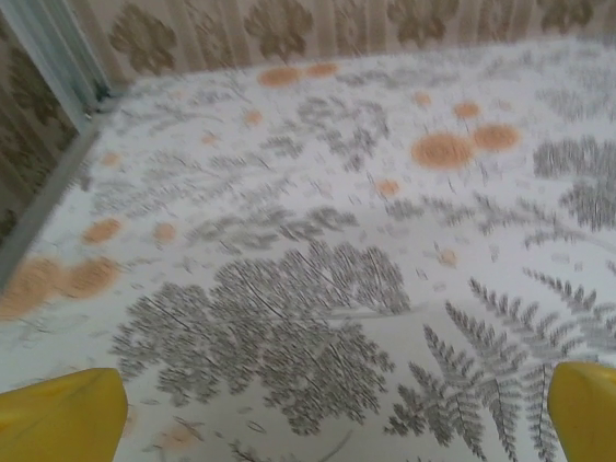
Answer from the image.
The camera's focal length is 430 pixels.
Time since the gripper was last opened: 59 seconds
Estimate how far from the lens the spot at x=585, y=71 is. 33.7 centimeters
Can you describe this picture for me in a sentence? A white surface printed with grey leaves and orange spots stretches toward a beige patterned wall, with yellow gripper tips at the two lower corners.
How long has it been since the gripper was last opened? 59 seconds
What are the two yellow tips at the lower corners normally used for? They are used for gripping and picking things up.
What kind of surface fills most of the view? A flat white surface with a plant print
